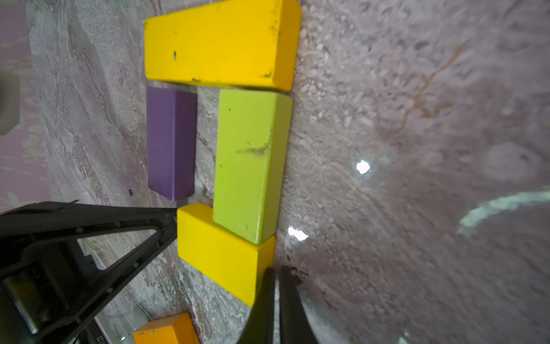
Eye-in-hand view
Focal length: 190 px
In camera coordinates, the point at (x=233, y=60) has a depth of 3.1 inches.
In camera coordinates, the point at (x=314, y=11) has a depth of 2.9 inches.
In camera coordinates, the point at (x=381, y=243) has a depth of 2.8 inches.
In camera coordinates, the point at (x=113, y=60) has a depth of 6.5 inches.
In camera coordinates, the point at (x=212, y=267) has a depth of 4.1 inches.
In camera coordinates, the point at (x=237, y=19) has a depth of 3.0 inches.
